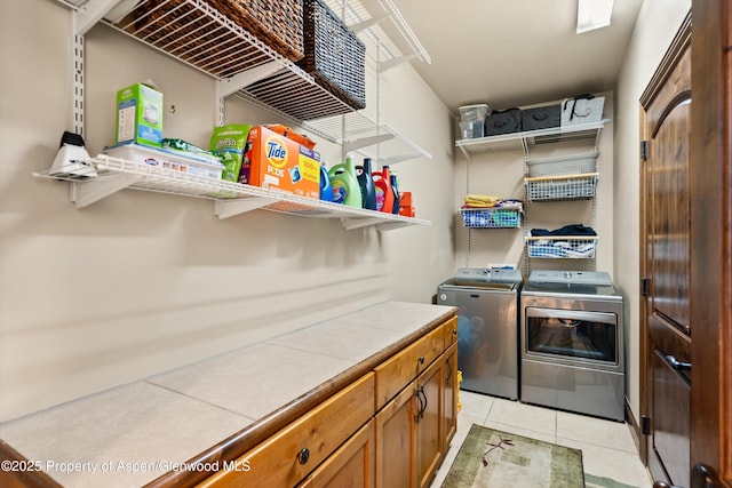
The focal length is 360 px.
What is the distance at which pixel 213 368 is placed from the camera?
114cm

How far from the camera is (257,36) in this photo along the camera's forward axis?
1.06 m

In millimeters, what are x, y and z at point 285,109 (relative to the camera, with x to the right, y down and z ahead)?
(-356, -596, 1567)

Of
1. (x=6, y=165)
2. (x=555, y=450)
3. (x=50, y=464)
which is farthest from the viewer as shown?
(x=555, y=450)

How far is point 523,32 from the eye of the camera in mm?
2410

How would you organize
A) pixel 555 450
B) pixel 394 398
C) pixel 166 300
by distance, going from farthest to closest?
pixel 555 450, pixel 394 398, pixel 166 300

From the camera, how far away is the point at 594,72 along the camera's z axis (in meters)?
2.96

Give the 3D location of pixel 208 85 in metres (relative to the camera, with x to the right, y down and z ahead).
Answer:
(-0.56, -0.57, 1.27)

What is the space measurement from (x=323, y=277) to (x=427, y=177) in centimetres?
173

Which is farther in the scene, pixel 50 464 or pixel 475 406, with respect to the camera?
pixel 475 406

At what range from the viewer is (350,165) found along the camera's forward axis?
1.66m

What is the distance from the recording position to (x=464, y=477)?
6.43ft

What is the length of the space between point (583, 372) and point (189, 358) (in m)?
2.76

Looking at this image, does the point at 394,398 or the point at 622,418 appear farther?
the point at 622,418

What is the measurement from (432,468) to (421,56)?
2.20 m

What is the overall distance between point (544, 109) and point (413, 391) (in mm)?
2907

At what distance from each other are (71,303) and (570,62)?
3.42 metres

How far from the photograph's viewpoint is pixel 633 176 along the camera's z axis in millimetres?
2357

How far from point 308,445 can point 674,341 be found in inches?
62.8

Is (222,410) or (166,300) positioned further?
(166,300)

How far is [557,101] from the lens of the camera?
3545 millimetres

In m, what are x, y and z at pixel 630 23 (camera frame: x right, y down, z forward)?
(1.73, -1.44, 2.31)

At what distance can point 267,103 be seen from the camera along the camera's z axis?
149cm
